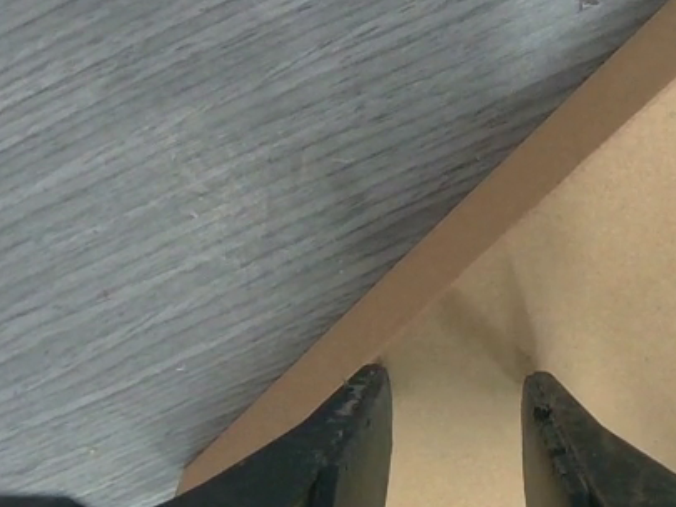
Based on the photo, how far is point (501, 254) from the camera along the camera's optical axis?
0.138 metres

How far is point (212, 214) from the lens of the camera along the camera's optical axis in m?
0.168

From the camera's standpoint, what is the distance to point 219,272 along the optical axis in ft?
0.573

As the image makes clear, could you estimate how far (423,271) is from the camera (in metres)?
0.155

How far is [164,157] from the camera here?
0.532ft

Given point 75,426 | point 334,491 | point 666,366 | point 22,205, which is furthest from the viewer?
point 75,426

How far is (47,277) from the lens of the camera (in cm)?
17.7

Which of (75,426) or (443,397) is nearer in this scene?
(443,397)

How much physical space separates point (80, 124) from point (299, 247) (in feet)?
0.168

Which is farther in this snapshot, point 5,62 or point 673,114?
point 5,62

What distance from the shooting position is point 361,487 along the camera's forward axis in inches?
4.15

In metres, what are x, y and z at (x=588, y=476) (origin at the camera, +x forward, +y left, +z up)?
(0.080, -0.029, -0.026)

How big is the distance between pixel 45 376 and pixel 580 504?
15.3cm

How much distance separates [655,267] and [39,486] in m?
0.171

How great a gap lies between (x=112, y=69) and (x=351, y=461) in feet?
0.320

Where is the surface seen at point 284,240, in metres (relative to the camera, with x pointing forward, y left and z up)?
(0.170, 0.011, 0.003)

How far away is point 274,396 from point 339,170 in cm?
6.0

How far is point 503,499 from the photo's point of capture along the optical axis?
0.164 metres

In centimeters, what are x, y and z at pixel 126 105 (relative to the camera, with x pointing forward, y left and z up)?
(15.7, 4.2, 3.0)

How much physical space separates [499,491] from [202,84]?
111 mm

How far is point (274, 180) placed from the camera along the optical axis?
16.3 cm

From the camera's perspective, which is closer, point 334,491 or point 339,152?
point 334,491

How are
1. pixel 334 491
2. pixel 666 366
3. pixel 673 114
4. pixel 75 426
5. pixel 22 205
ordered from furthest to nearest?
pixel 75 426 → pixel 22 205 → pixel 666 366 → pixel 673 114 → pixel 334 491
